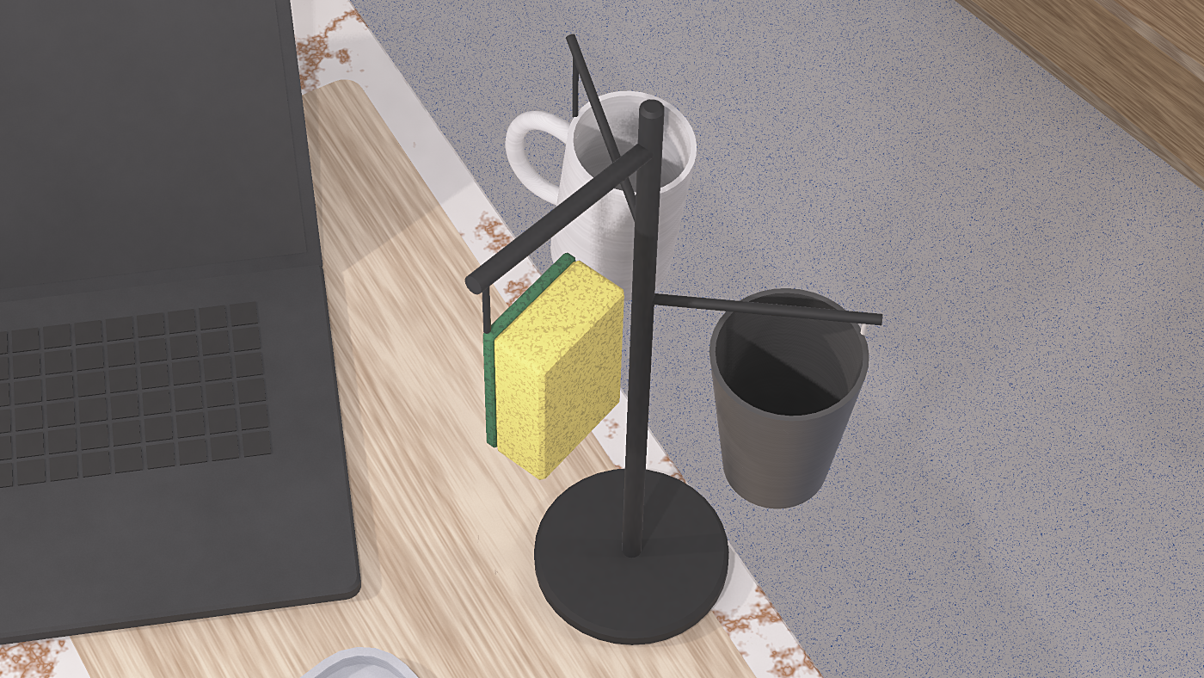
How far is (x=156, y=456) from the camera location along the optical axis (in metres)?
1.570

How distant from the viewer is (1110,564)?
2352 millimetres

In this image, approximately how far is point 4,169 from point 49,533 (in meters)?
0.224

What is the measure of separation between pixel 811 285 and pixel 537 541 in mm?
1020

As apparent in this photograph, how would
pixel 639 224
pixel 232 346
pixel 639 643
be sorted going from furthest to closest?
pixel 232 346, pixel 639 643, pixel 639 224

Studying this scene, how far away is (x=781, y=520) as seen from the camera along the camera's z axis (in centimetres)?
237.4

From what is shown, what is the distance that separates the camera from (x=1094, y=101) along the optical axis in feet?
8.663

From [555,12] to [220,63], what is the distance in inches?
45.25

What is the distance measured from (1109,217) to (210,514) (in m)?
1.269

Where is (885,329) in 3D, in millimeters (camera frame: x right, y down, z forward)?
(267, -8, 2491)

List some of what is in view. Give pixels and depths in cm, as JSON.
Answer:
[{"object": "cup", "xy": [783, 385], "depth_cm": 138.6}]

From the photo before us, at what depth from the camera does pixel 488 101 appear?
103.92 inches

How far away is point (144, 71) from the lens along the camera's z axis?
158.0 centimetres

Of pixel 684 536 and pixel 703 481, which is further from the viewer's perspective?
pixel 703 481

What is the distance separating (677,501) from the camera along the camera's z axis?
155.6 centimetres

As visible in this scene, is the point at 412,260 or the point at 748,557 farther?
the point at 748,557

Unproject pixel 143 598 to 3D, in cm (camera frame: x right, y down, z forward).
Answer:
(-26.3, 14.9, 151.7)

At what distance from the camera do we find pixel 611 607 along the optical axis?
1.516m
